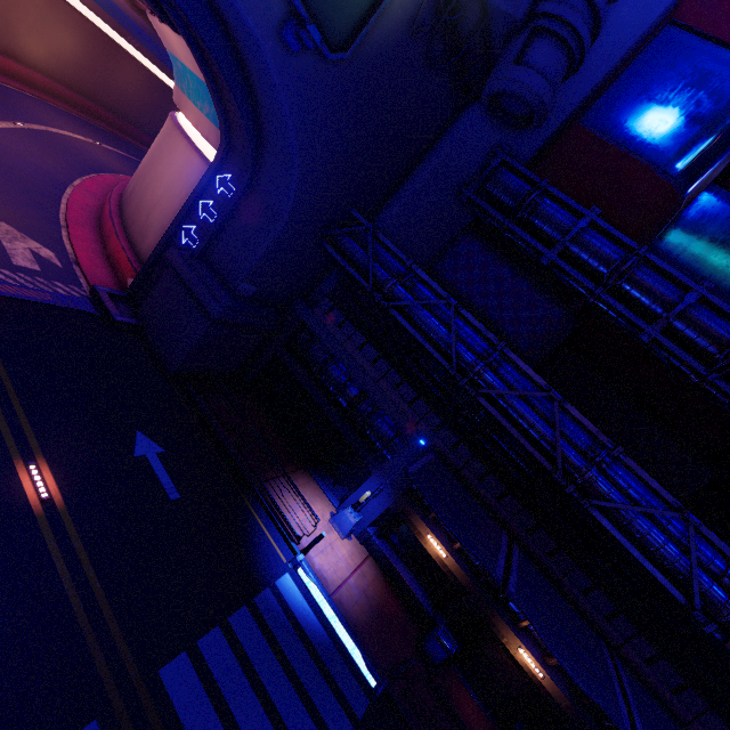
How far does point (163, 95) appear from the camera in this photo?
44531mm

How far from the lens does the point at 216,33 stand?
11.1 m

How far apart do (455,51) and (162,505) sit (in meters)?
19.5

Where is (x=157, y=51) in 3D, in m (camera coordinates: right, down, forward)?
(-22.51, -34.04, 39.69)

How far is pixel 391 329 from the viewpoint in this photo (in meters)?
16.6

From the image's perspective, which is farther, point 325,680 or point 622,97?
point 622,97

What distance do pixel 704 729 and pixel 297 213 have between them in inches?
891

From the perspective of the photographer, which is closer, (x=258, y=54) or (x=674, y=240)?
(x=258, y=54)

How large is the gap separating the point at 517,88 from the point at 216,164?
12.4 metres

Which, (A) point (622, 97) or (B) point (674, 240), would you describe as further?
(B) point (674, 240)

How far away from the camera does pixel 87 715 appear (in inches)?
279

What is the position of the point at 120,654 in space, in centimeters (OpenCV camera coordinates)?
(-544, 642, 811)

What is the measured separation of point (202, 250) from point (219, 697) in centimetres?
1558

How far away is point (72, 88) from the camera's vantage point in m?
36.7

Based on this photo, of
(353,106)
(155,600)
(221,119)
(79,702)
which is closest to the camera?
(79,702)

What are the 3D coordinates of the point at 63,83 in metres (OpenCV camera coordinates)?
(-29.52, -27.51, 35.72)

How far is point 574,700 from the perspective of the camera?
13.3 meters

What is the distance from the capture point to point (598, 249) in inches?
613

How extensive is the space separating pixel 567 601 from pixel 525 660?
10.2 ft

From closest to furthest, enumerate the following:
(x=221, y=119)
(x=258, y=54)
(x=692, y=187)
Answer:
1. (x=258, y=54)
2. (x=221, y=119)
3. (x=692, y=187)

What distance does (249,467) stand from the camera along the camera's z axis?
1529cm

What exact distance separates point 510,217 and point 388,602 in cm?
1775

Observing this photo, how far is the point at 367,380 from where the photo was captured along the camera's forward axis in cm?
1694
